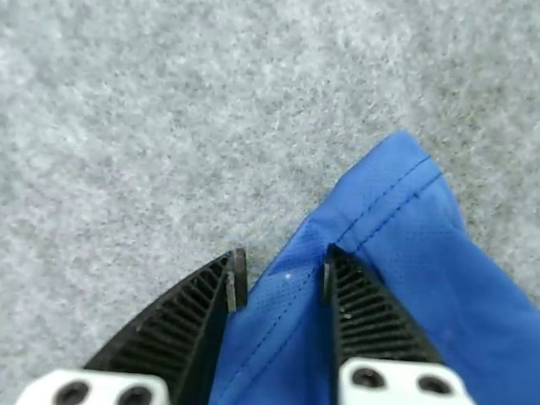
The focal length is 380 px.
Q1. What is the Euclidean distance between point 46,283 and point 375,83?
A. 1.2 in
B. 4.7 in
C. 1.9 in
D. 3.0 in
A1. B

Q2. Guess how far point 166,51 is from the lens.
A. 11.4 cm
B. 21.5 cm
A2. A

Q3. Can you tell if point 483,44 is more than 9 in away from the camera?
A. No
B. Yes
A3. A

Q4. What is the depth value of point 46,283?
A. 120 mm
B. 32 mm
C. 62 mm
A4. A

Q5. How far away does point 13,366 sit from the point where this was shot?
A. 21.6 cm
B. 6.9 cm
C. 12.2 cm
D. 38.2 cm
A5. C

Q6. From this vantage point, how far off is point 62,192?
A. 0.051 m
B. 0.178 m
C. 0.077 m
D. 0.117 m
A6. D

